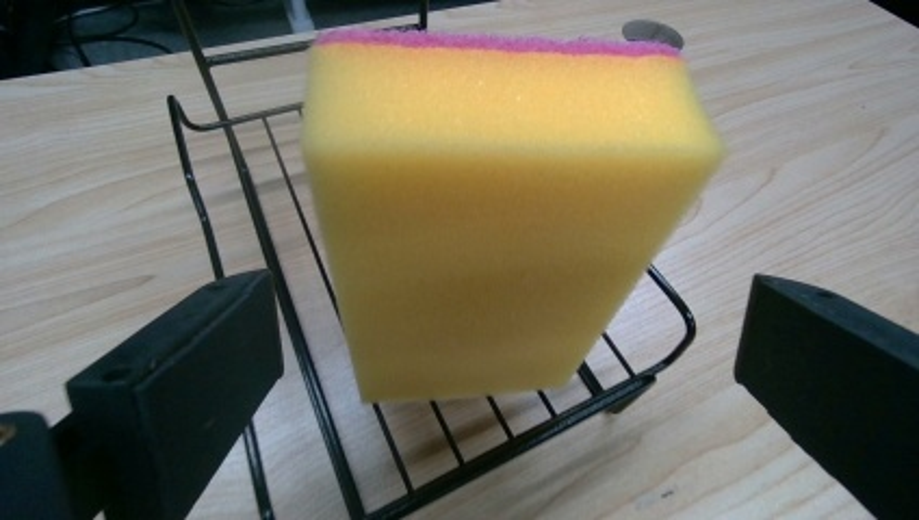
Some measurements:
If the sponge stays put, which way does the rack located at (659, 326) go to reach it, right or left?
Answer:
left
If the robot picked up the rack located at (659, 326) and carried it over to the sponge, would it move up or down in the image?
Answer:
up
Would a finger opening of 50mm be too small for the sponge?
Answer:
Yes.
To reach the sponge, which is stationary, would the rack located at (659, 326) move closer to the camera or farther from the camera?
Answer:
closer
